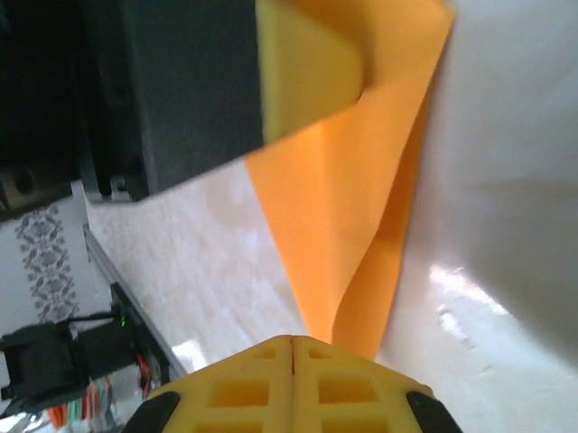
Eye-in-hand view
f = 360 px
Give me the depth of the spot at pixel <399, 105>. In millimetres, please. 104 millimetres.
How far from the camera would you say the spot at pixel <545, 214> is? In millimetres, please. 82 millimetres.
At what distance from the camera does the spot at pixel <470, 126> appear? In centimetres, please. 9.1 centimetres.
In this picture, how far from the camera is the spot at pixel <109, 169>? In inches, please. 4.0 inches.
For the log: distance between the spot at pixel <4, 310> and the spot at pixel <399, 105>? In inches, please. 31.0 inches.
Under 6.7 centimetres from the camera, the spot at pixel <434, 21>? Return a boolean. False
